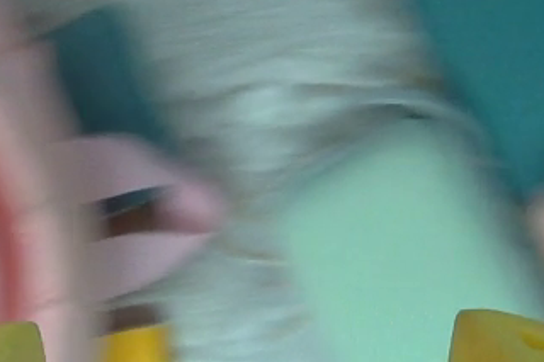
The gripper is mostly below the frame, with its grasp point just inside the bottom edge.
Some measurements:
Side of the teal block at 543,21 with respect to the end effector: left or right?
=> Right
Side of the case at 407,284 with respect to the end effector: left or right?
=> Right
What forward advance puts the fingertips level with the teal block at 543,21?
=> 15.2cm
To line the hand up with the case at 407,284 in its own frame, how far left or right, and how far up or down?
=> Right by 5.4cm, then down by 7.6cm
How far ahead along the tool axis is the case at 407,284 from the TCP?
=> 10.1cm
